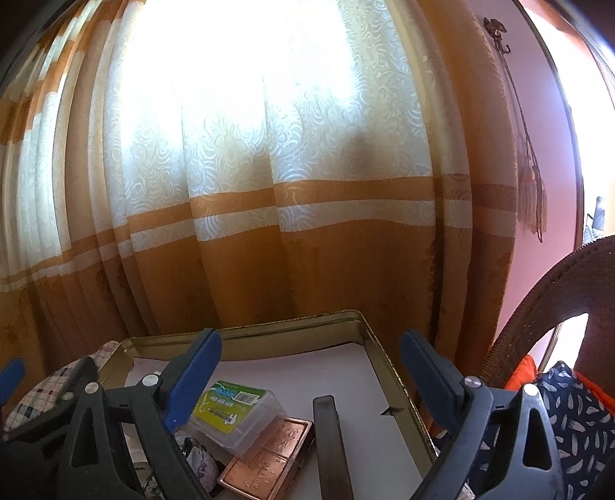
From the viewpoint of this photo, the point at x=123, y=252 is 372 mm away.
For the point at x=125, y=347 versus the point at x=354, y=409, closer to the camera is the point at x=354, y=409.
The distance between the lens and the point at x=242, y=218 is 358 mm.
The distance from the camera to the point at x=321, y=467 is 99 mm.
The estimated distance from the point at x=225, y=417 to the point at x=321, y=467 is 70 mm.
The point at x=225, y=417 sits 127 mm from the camera.
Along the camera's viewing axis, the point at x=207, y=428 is 119 mm out.
